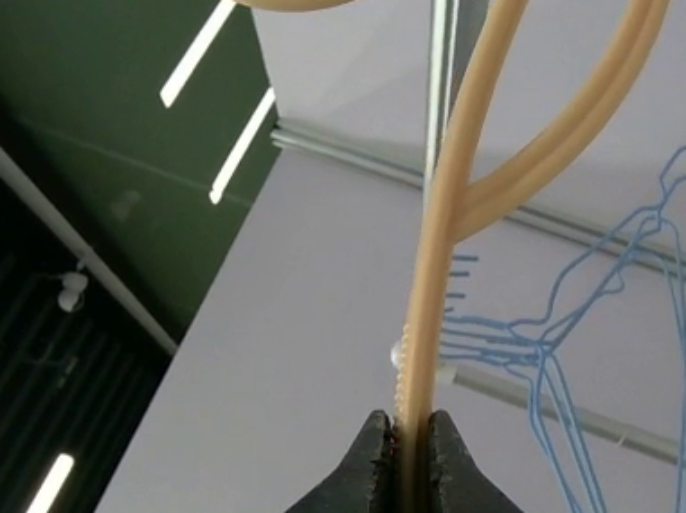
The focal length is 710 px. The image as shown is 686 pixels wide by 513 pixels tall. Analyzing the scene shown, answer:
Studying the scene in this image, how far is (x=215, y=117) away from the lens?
1.612m

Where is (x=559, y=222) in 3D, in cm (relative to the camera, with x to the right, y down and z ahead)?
(30.6, -4.9, 98.1)

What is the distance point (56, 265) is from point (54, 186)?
0.457 m

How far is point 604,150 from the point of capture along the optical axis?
0.826 meters

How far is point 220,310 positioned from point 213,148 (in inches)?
32.92

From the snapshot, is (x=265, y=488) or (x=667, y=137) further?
(x=265, y=488)

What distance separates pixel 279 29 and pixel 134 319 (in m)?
2.388

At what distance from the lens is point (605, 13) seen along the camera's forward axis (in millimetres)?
659

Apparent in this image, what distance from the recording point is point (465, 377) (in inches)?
25.20

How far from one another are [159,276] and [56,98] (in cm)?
88.1

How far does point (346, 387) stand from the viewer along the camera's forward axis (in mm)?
921

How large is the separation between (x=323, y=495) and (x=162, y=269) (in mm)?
2481

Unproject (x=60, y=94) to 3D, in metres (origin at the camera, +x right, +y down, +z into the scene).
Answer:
(-0.654, -0.373, 1.776)

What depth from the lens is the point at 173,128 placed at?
171.7cm

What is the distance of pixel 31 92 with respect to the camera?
1.816m

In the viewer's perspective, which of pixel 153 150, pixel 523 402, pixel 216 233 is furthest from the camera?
pixel 216 233

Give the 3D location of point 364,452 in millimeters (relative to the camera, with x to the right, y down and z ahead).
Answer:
(4, 32, 113)

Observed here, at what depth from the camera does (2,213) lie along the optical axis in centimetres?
228.8

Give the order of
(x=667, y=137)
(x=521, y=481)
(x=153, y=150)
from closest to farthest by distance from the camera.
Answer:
(x=667, y=137)
(x=521, y=481)
(x=153, y=150)

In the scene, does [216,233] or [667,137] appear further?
[216,233]

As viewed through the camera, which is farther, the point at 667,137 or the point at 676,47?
the point at 667,137

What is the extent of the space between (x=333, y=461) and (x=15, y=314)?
1902 mm

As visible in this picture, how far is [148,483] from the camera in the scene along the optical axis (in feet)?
2.919
